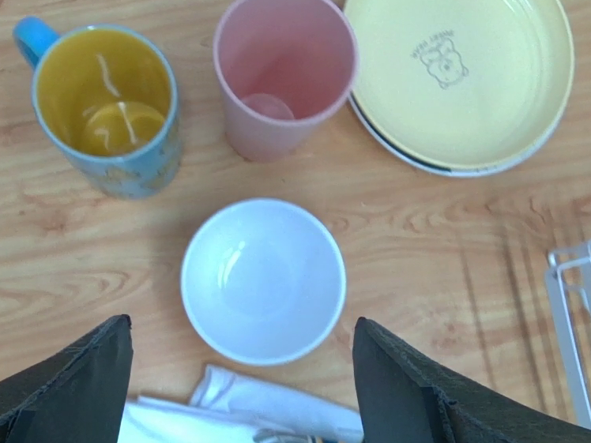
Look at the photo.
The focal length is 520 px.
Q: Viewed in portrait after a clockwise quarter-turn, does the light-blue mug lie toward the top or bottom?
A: Top.
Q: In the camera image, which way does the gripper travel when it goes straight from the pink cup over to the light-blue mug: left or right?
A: Left.
